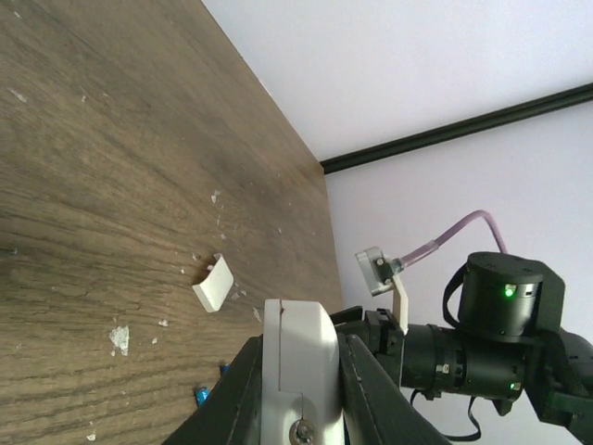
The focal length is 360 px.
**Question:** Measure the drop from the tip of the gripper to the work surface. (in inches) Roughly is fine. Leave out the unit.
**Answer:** 7

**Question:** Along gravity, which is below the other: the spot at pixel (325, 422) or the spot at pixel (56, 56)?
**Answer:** spot at pixel (56, 56)

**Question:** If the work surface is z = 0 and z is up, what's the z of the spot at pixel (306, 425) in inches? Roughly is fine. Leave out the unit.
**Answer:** 7

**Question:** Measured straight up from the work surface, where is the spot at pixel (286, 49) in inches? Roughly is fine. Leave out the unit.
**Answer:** 2

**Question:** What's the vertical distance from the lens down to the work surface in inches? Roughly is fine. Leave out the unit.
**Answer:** 8

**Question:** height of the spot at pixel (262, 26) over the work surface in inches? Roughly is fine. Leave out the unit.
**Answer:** 2

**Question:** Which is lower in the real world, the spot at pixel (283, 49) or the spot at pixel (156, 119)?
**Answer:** spot at pixel (156, 119)

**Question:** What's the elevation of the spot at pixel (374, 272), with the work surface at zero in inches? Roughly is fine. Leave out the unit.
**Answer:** 6

